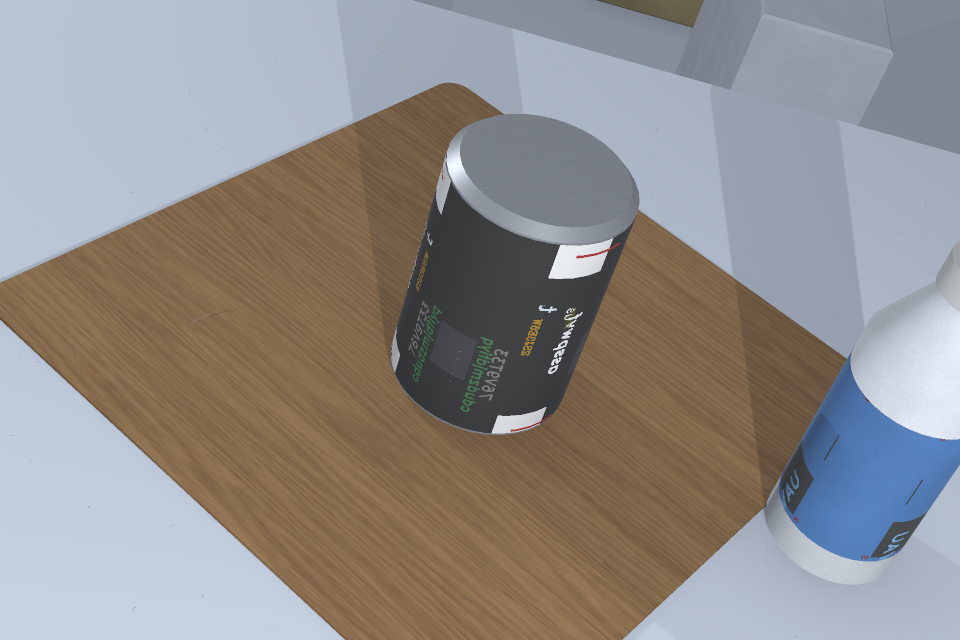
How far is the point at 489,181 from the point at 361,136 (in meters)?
0.201

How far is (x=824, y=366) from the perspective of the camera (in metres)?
0.693

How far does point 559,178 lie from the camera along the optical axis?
55.8cm

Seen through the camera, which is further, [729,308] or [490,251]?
[729,308]

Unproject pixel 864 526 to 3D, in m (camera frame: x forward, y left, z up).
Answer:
(0.575, -0.145, -0.078)

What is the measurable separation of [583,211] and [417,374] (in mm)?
101

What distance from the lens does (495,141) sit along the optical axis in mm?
565

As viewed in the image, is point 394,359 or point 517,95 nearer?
point 394,359

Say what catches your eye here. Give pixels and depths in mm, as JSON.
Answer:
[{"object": "can", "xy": [511, 271], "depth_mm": 547}]

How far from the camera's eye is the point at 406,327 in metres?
0.600

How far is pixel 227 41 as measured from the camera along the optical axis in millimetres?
767

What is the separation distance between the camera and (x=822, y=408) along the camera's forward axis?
57.8 cm

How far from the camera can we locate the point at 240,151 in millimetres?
705

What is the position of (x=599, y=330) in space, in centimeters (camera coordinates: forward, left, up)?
(67.3, -5.3, -0.5)

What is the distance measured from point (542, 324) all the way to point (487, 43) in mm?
301

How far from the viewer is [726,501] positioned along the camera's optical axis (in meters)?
0.615

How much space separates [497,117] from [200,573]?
0.657ft
